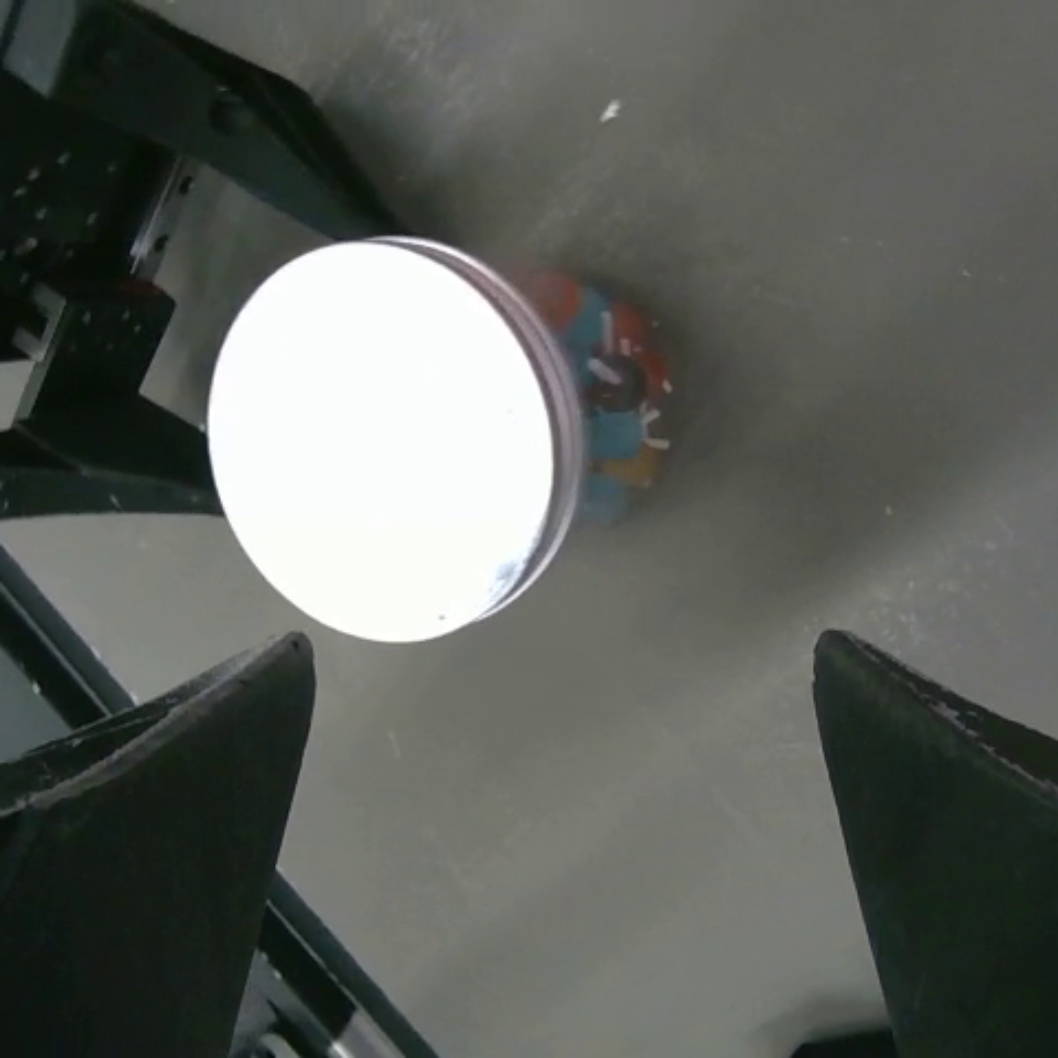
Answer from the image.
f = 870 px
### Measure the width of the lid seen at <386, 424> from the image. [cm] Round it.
Around 8 cm.

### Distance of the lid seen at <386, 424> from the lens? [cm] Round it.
Around 18 cm.

